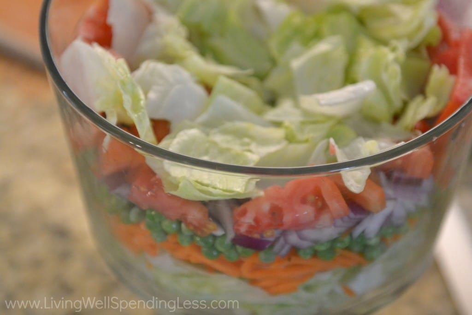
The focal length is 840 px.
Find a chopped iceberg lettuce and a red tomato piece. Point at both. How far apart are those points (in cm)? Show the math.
Chopped iceberg lettuce: at (202, 177), depth ~ 34.0 cm
Red tomato piece: at (292, 207), depth ~ 34.5 cm
Difference across the image ~ 3.9 cm
Depth difference = 34.5 - 34.0 = 0.5 cm
Total distance = sqrt(difference across the image**2 + depth difference**2) = sqrt(3.9**2 + 0.5**2) = 3.9 cm
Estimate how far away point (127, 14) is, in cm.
45.2
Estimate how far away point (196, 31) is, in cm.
48.5
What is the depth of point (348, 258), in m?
0.378
